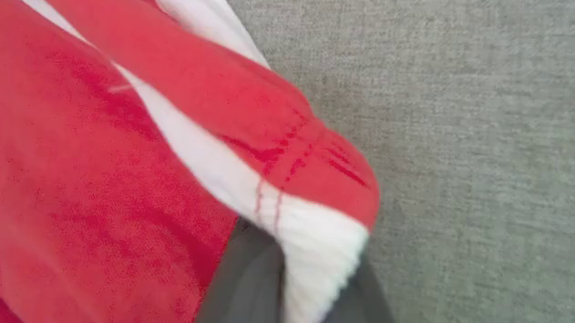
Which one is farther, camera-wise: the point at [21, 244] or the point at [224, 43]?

The point at [21, 244] is more distant.

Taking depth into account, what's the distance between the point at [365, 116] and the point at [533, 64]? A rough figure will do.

Close to 4 cm.

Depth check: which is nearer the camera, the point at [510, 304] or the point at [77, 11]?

Should be the point at [510, 304].

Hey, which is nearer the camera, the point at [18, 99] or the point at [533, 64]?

It looks like the point at [533, 64] is nearer.

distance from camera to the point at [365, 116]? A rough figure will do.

It's roughly 12 cm from the lens.

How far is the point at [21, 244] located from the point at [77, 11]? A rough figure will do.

Around 9 cm, point to point.

